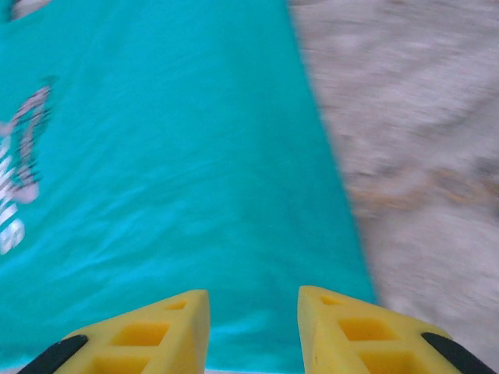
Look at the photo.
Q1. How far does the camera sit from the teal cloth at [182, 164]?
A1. About 24.3 cm

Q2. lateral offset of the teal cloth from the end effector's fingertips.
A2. 5.4 cm to the left

